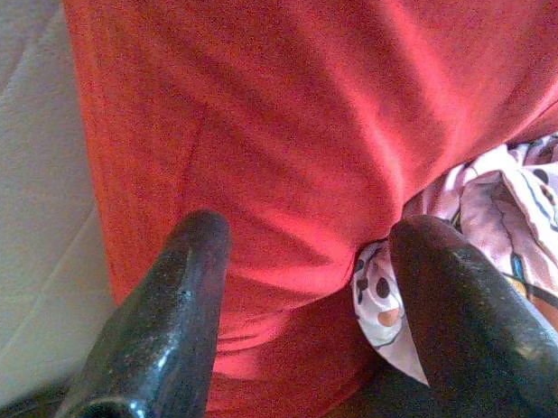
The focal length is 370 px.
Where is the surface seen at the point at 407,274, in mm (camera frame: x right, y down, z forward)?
(34, 17, 95)

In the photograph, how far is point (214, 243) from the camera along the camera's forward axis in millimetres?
85

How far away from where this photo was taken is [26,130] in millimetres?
248

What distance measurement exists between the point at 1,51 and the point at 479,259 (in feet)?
0.868

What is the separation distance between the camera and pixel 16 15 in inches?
8.03

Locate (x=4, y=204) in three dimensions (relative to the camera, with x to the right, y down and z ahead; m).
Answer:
(-0.207, -0.003, 0.273)

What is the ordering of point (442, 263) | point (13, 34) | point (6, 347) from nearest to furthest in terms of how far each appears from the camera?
point (442, 263), point (13, 34), point (6, 347)

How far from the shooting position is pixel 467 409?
6.3 cm

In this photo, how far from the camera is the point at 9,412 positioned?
1.440 feet

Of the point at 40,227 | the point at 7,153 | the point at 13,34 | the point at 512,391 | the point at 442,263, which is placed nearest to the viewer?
the point at 512,391

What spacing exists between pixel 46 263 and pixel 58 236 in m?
0.034

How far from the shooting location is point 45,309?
1.222ft

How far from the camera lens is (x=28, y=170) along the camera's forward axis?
267 millimetres

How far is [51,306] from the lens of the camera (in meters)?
0.375

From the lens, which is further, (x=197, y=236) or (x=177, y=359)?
(x=197, y=236)

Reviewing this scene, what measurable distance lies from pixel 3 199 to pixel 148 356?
285mm

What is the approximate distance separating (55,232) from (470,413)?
346mm

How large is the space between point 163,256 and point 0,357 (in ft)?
1.402

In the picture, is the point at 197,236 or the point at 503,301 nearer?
the point at 503,301

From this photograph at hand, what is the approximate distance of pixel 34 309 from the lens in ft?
1.193

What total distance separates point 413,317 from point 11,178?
0.291 meters

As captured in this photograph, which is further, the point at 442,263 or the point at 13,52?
the point at 13,52

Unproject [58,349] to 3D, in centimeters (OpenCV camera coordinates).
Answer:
(-26.5, 16.9, 43.1)
